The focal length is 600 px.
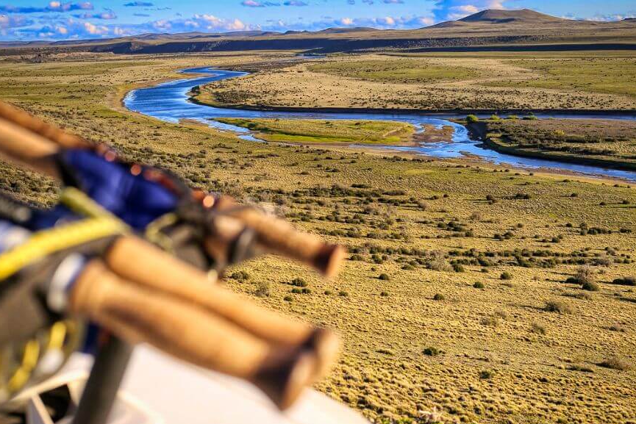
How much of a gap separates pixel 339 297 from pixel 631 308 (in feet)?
33.2

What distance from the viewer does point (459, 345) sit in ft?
50.3

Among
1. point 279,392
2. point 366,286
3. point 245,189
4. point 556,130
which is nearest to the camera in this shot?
point 279,392

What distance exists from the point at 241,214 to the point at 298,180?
42401mm

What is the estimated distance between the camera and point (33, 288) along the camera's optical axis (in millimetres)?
1354

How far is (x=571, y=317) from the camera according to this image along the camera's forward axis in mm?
18654

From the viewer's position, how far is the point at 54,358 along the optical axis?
5.34 ft

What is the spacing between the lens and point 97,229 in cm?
146

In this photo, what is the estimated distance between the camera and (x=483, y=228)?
3243 centimetres

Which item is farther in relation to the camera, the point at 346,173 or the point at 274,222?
the point at 346,173

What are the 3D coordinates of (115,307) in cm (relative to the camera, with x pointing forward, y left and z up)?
(127, 43, -20)

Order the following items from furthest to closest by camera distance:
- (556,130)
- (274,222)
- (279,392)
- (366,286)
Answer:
1. (556,130)
2. (366,286)
3. (274,222)
4. (279,392)

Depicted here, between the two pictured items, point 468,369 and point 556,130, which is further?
point 556,130

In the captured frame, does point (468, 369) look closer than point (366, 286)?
Yes

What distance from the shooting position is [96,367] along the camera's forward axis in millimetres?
2045

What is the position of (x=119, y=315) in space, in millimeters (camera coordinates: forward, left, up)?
(1264, 415, -217)

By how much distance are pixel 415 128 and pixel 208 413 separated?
67.9m

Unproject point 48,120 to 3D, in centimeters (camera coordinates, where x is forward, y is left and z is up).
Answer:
(6247, 2774, 940)

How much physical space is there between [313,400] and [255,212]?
3.64 m

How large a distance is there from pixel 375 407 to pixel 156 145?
166 ft

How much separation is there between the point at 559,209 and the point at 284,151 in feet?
85.0

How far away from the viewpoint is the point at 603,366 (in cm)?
1473

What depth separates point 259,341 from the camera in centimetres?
124
